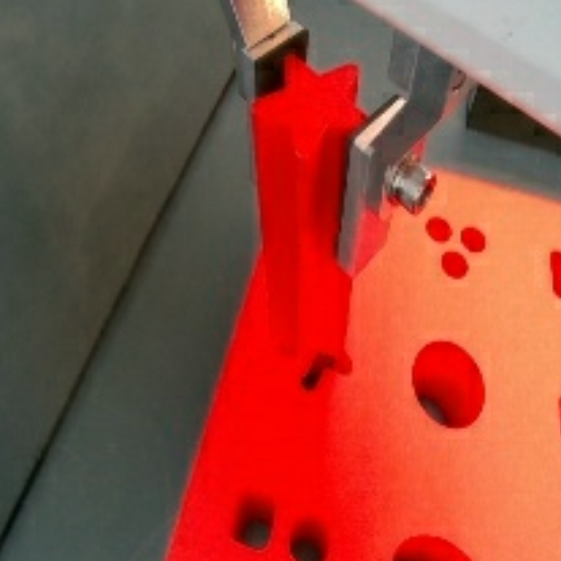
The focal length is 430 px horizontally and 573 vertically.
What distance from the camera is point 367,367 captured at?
21.0 centimetres

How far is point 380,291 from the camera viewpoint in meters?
0.230

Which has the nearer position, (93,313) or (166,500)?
(166,500)

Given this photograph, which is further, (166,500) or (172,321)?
(172,321)

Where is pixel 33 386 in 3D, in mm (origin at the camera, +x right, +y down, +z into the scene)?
(-138, 45, 238)

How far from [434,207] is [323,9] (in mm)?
265

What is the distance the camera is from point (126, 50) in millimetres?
308

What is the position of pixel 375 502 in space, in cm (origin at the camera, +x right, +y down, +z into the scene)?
(4.1, 7.2, 18.1)

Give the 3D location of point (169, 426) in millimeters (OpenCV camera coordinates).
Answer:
(-65, 64, 247)

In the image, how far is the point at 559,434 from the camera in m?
0.194

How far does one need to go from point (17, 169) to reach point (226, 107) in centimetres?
17.7

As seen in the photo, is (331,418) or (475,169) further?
(475,169)

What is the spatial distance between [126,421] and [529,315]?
23.0 cm

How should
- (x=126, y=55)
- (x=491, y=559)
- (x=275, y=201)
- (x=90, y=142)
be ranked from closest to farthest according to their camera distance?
(x=275, y=201) < (x=491, y=559) < (x=90, y=142) < (x=126, y=55)

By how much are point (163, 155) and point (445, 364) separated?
0.742 ft

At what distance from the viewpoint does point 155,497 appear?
9.05 inches

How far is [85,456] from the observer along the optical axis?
239 millimetres

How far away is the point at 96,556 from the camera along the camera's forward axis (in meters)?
0.217

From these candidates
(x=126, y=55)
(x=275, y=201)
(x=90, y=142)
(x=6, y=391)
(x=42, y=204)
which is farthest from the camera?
(x=126, y=55)

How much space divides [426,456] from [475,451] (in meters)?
0.023

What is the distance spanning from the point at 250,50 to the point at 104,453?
0.193 metres

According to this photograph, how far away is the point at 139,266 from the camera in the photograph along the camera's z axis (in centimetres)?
29.8

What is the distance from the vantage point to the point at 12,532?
222 millimetres
